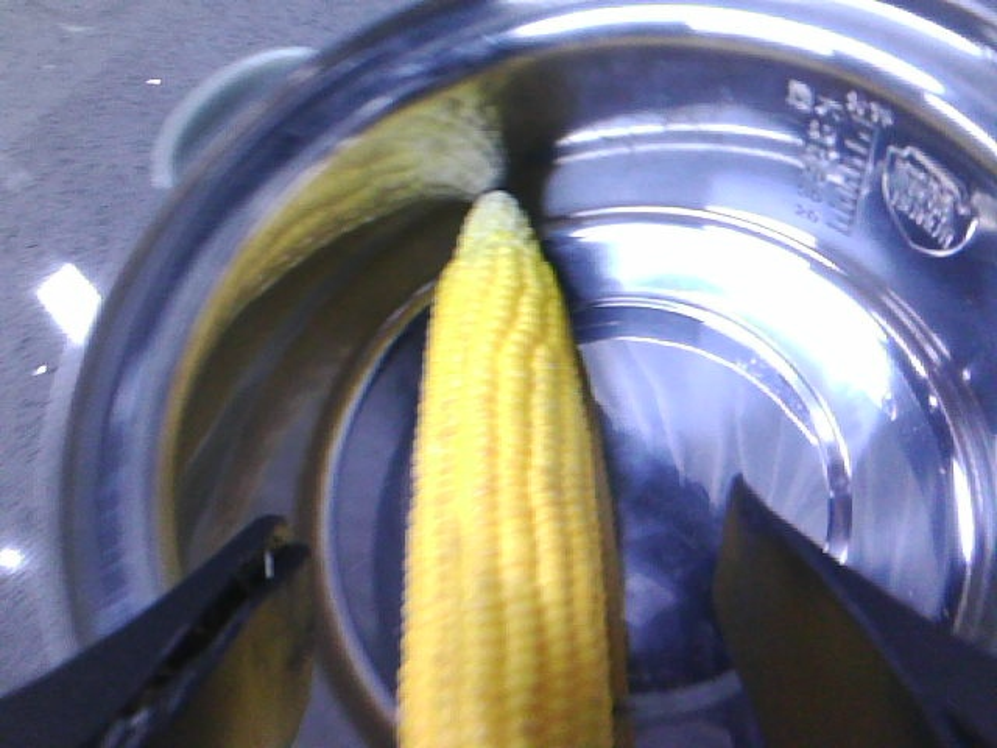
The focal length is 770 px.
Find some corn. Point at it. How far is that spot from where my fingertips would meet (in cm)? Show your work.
Where the fingertips would meet: pixel (513, 566), depth ~ 11.7 cm
Corn: pixel (508, 532), depth ~ 18.6 cm
Ahead = object depth - fingertip depth = 18.6 - 11.7 = 6.9 cm
Right of the fingertips ~ 0.1 cm
Down from the fingertips ~ 1.1 cm
Distance = sqrt(ahead**2 + right**2 + down**2) = sqrt(6.9**2 + 0.1**2 + 1.1**2) = 7.0 cm
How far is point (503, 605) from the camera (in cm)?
17.4
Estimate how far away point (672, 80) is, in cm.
21.0
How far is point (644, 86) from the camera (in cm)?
21.4
